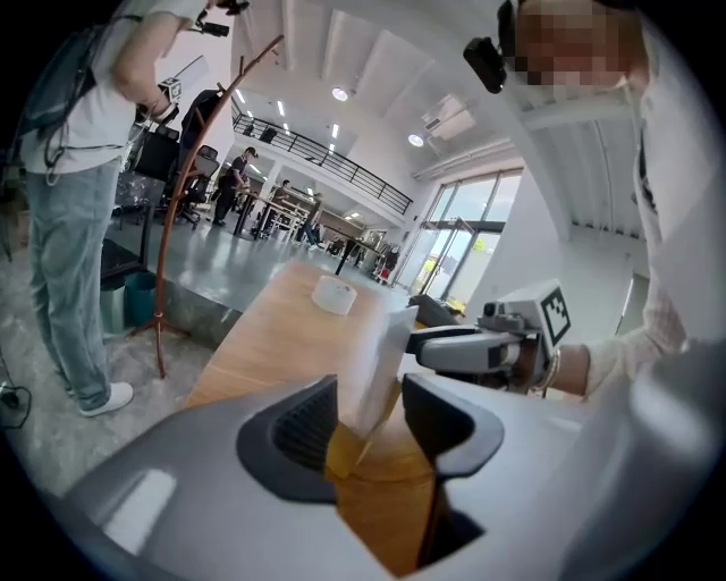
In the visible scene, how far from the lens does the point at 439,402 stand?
0.06 meters

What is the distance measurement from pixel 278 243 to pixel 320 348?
4.05 meters

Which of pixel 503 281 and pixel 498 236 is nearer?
pixel 503 281

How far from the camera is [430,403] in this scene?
0.219 ft

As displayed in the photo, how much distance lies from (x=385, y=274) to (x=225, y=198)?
4432 mm

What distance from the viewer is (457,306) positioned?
11.808ft

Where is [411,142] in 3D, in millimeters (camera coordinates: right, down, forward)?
(1453, -4816, 4415)

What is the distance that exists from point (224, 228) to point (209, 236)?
91.1cm

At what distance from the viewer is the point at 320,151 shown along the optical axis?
15.575 feet

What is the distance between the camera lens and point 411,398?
83mm

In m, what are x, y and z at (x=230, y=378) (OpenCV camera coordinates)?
(-0.139, 0.090, 0.138)

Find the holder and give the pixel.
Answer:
(346,448)

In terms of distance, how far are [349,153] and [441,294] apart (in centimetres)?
551.2

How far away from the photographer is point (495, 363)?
0.13 m

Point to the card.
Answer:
[383, 364]

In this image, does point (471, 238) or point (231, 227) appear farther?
point (471, 238)

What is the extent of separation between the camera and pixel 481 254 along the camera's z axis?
3507mm

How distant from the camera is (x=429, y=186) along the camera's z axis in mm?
5544
